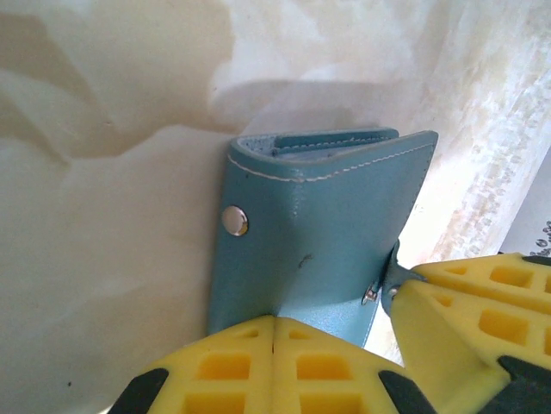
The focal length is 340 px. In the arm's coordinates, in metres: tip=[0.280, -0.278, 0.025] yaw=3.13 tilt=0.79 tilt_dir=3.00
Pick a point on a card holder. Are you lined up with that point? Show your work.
Card holder: pixel (316, 206)
Where the gripper would land if lowered vertically: (241, 308)
Gap right in the image ≈ 0.007 m
Gap up in the image ≈ 0.040 m
Image right, in the arm's axes = (cos(yaw), sin(yaw)) = (cos(3.13), sin(3.13)) = (-1.000, 0.012)
Image up, in the arm's axes = (-sin(yaw), cos(yaw)) = (-0.012, -1.000)
Move = gap right * image right + gap up * image up = 0.007 * (-1.000, 0.012) + 0.040 * (-0.012, -1.000) = (-0.007, -0.040) m
New position = tip + move = (0.280, -0.278) + (-0.007, -0.040) = (0.273, -0.318) m
Length of the move = sqrt((-0.007)^2 + (-0.040)^2) = 0.041 m
Lined up (within 0.02 m)? 0.041 >= 0.02, so no
